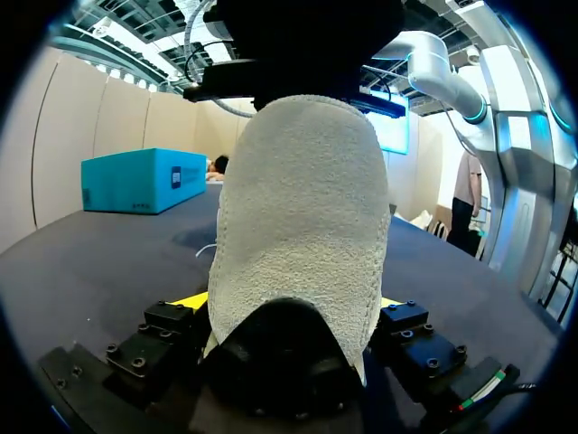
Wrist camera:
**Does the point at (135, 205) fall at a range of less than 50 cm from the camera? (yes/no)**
Yes.

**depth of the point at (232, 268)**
About 6.3 cm.

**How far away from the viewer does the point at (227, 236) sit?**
About 6.5 cm.

